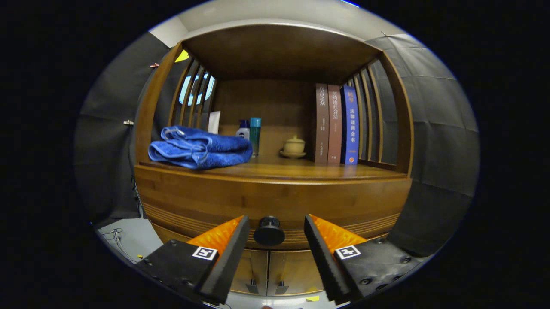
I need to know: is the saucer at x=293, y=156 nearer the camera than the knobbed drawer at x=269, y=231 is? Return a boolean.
False
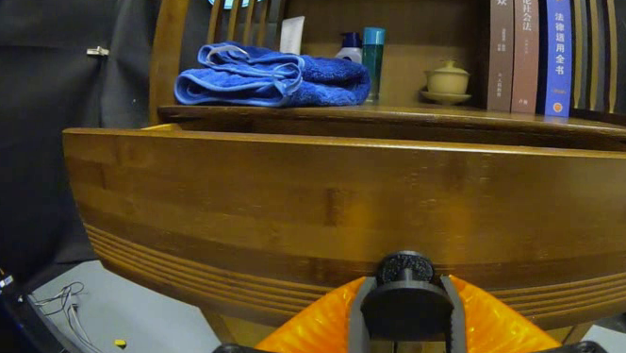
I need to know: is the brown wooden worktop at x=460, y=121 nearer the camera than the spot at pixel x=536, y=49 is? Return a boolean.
True
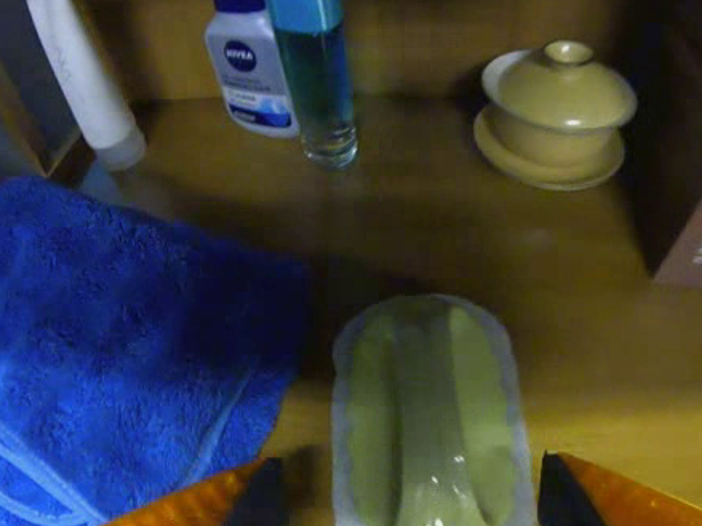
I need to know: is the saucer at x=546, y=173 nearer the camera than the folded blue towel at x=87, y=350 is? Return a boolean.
False
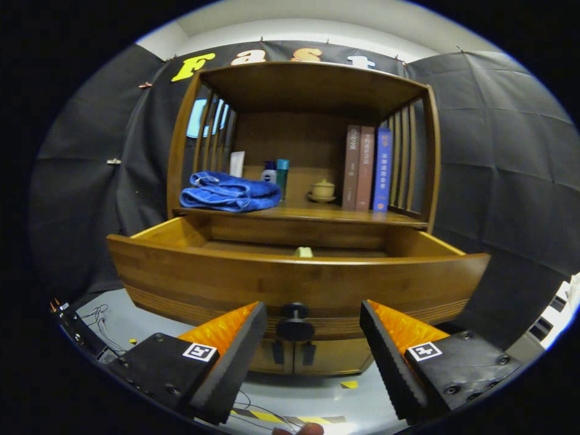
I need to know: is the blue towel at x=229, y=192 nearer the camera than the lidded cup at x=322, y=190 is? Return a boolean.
True
